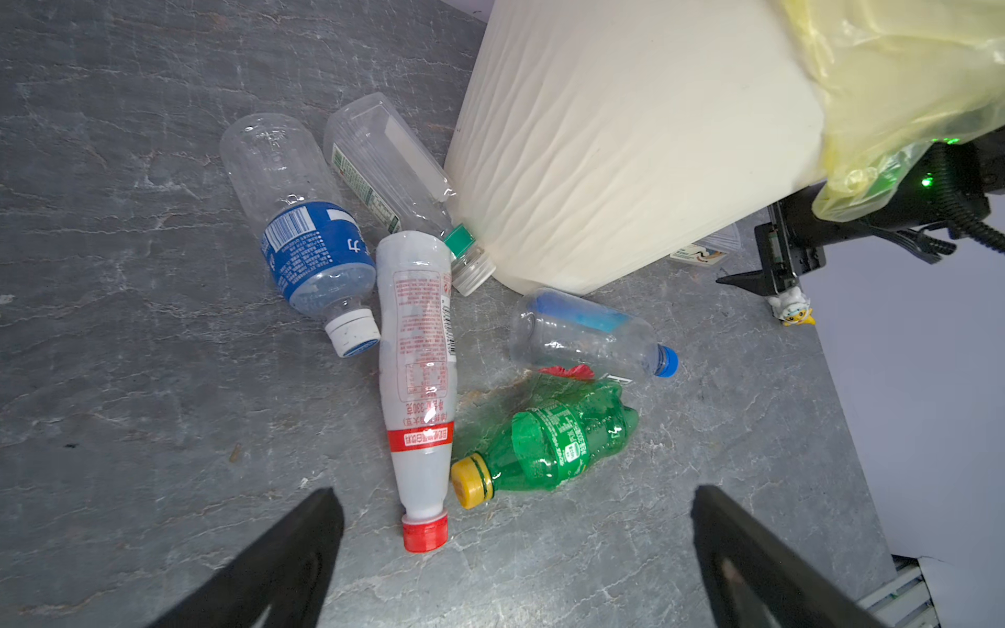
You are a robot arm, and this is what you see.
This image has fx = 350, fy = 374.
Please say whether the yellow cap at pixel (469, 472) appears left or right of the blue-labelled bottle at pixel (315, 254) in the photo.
right
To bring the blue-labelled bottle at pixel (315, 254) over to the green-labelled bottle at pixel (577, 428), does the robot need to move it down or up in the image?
down
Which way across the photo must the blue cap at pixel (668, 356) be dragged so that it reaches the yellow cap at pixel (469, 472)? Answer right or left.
left
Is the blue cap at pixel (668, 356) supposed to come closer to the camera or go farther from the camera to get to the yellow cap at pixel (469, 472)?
closer
